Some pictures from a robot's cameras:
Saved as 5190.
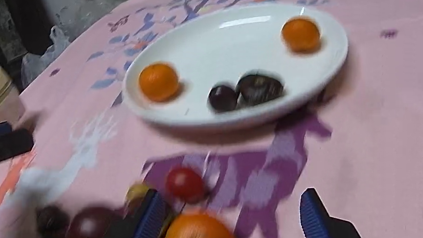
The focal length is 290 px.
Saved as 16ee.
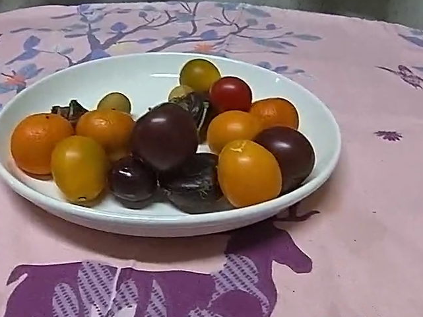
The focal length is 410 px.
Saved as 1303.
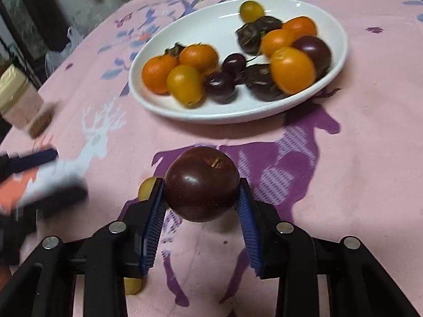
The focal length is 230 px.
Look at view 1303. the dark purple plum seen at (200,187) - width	1.6 inches
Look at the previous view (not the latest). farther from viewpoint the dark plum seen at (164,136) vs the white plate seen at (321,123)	The white plate
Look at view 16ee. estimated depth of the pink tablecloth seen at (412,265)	8.3 inches
